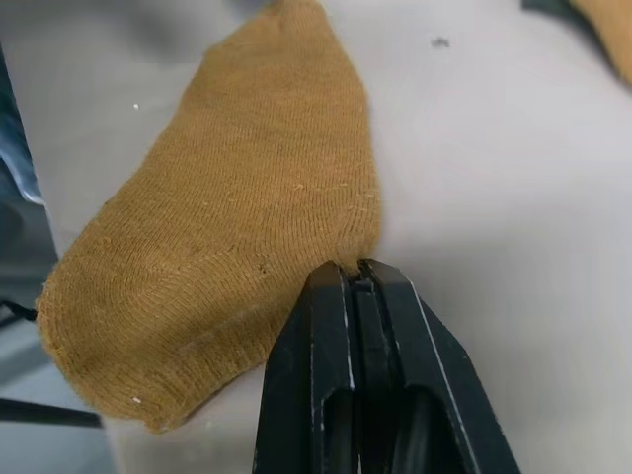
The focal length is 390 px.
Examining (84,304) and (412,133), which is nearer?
(84,304)

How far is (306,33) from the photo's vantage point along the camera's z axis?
0.165 metres

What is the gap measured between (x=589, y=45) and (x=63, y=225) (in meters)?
0.226

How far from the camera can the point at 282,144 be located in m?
0.122

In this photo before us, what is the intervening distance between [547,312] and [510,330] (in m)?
0.013

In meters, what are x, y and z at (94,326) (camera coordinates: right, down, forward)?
(-0.051, 0.021, 0.089)

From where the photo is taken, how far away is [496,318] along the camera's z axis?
0.102 m

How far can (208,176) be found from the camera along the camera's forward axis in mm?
117

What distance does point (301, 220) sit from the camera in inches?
4.21

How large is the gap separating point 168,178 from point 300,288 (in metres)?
0.055

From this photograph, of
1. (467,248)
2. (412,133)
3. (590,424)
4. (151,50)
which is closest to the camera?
(590,424)

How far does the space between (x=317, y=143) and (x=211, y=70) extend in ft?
0.207

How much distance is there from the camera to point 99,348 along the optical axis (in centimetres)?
8.7

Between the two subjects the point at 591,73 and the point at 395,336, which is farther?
the point at 591,73

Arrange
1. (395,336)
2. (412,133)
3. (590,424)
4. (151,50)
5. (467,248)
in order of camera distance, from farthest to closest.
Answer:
1. (151,50)
2. (412,133)
3. (467,248)
4. (590,424)
5. (395,336)

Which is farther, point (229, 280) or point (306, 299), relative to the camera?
point (229, 280)

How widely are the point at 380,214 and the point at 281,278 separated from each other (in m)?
0.039

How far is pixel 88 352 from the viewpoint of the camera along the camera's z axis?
0.282ft

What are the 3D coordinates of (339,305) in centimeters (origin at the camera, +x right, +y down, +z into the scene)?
(0.5, 1.2, 7.0)

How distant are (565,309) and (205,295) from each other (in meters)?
0.095

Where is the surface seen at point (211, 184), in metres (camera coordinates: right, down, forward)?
(-0.030, -0.016, 0.115)

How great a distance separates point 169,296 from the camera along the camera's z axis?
9.4cm

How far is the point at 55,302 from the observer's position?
9.0 cm
